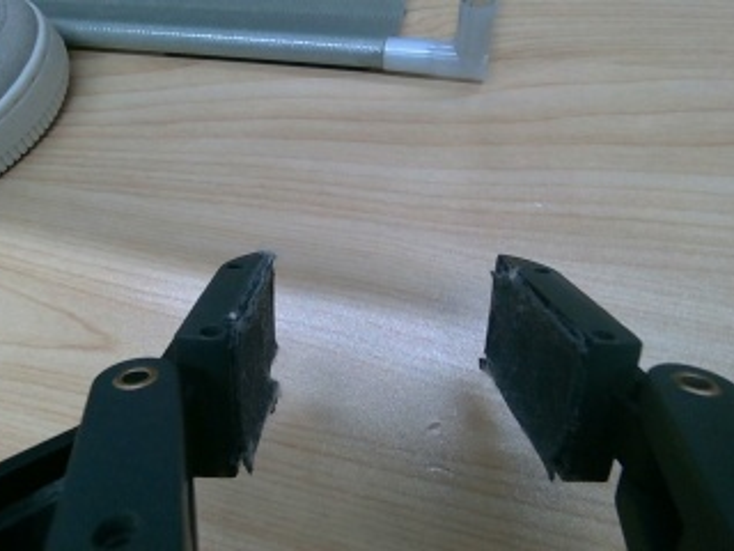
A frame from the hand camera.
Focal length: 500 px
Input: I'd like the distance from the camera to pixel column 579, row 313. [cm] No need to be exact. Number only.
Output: 8
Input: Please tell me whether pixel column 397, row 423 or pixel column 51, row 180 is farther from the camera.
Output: pixel column 51, row 180
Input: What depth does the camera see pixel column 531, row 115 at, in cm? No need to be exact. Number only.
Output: 16
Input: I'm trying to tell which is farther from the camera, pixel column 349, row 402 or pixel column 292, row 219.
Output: pixel column 292, row 219
